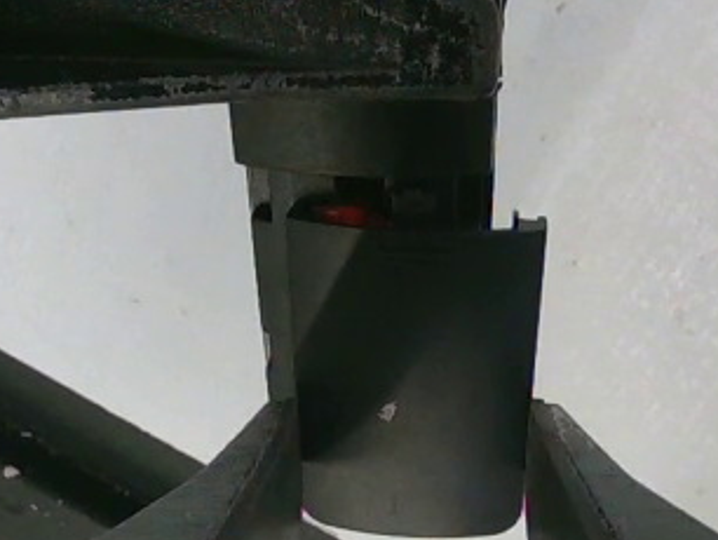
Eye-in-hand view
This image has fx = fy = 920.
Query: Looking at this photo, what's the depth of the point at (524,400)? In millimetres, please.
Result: 146 mm
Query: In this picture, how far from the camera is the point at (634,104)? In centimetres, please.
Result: 29.0 cm
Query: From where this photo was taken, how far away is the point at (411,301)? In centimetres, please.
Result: 14.0 cm
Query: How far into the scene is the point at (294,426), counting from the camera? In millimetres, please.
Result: 134 mm
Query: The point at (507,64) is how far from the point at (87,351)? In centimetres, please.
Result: 18.0 cm
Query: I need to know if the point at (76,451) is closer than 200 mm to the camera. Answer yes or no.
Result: No
